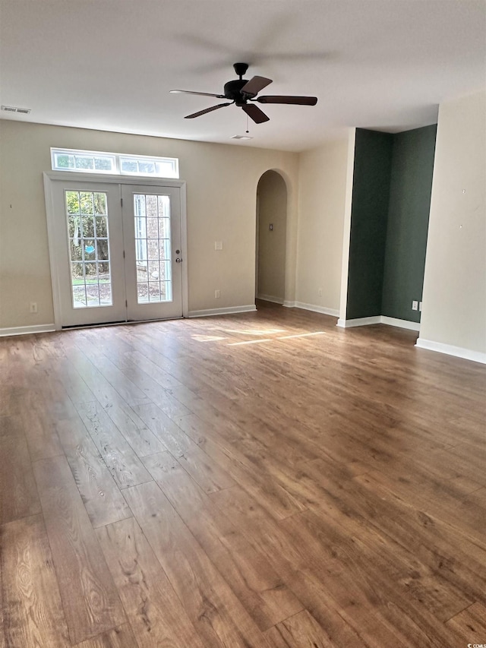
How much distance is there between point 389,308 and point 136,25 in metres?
4.92

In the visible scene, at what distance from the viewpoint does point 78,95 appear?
4.29 m

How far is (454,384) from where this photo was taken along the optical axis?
12.4 ft

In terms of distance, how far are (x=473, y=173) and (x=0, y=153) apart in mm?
5428

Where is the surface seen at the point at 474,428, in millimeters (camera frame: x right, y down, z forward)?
(1623, 728, 2939)

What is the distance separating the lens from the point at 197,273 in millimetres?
6793

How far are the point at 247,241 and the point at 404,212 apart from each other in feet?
8.32

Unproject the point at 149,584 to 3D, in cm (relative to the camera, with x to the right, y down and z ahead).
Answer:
(-35, 98, 158)

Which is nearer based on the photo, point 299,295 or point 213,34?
point 213,34

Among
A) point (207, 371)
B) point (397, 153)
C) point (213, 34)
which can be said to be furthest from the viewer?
point (397, 153)

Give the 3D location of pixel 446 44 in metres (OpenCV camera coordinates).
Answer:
(1.51, -2.08, 3.12)

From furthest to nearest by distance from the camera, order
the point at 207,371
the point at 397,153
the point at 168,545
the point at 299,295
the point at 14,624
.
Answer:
the point at 299,295 > the point at 397,153 > the point at 207,371 > the point at 168,545 > the point at 14,624

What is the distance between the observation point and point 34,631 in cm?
139

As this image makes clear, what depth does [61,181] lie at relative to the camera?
554 centimetres

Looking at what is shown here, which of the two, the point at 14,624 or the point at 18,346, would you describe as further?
the point at 18,346

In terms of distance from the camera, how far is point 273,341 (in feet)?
17.5

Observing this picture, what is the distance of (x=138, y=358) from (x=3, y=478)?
7.51 ft

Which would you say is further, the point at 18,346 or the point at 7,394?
the point at 18,346

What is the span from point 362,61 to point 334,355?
2.80 meters

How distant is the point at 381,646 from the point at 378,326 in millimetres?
5279

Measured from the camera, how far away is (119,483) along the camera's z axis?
7.36 ft

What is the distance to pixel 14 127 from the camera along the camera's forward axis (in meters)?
5.18

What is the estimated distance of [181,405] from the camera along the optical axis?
3277 millimetres
